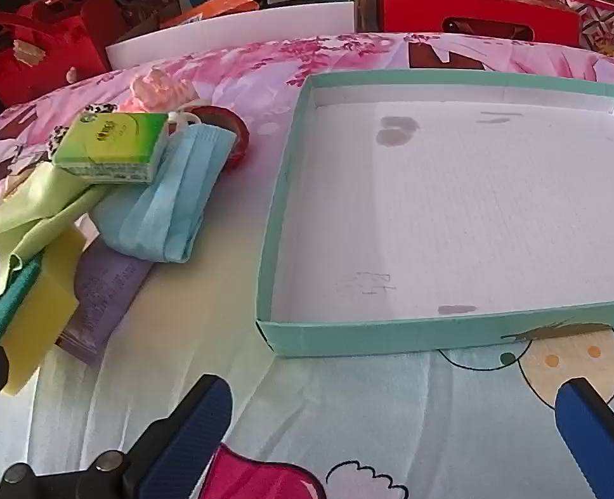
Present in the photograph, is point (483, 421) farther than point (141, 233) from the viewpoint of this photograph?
No

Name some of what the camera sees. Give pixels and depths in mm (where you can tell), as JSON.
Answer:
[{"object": "sponge", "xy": [44, 317]}, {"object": "purple booklet", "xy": [108, 298], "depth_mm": 189}, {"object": "shallow teal box lid", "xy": [510, 324], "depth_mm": 138}]

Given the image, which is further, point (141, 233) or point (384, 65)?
point (384, 65)

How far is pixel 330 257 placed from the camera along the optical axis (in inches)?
8.06

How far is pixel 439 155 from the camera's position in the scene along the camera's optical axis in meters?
0.250

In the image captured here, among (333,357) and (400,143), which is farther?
(400,143)

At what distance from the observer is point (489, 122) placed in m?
0.271

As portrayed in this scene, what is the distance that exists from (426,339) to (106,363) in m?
0.161

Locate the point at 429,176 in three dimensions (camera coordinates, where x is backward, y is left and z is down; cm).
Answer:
(-23.6, -7.6, -4.7)

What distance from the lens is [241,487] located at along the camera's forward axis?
134 millimetres

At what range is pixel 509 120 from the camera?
10.63 inches

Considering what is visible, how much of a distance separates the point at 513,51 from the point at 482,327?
15.72 inches

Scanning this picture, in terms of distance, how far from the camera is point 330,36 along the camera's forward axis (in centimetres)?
46.0

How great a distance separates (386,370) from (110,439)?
0.136 metres

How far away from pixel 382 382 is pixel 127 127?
19.4cm

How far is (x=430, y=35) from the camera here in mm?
427

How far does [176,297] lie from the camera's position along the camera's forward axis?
0.204 m

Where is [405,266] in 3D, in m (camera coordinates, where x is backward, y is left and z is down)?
(-0.193, -0.050, 0.009)
